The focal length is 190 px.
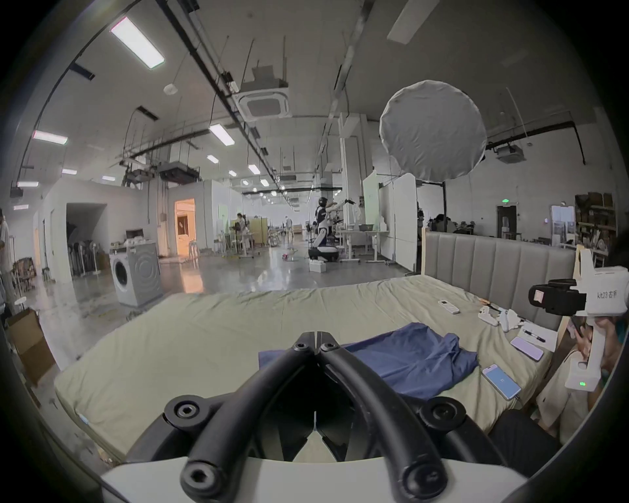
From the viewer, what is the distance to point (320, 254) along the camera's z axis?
4.273m

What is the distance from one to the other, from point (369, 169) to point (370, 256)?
342.9cm

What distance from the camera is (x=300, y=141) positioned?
7492 millimetres

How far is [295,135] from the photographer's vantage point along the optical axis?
708.1 centimetres

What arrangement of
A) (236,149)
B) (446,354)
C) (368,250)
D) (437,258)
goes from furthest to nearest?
(236,149), (368,250), (437,258), (446,354)

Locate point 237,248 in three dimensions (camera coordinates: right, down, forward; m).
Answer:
(-2.666, -0.137, 6.105)

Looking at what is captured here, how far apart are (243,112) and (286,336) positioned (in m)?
3.958

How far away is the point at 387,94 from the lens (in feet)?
13.703

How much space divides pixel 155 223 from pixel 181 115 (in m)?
4.145

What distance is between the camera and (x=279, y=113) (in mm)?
3055

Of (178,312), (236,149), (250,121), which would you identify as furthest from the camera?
(236,149)

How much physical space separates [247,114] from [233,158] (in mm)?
4814

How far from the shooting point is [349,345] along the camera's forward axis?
1.886 ft

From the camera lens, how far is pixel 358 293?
1.091 meters

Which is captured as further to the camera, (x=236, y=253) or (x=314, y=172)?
(x=314, y=172)

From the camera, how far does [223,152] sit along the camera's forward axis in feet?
21.987

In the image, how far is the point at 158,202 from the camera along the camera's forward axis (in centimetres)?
556.5

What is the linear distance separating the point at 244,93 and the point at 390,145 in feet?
9.125

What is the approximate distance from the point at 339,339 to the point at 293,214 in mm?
7565

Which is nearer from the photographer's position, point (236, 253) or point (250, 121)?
point (250, 121)

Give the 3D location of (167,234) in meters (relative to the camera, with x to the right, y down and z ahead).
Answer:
(-6.036, -0.715, 6.117)

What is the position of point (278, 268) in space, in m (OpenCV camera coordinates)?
(-0.795, 0.355, 4.073)

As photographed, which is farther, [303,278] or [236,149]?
[236,149]
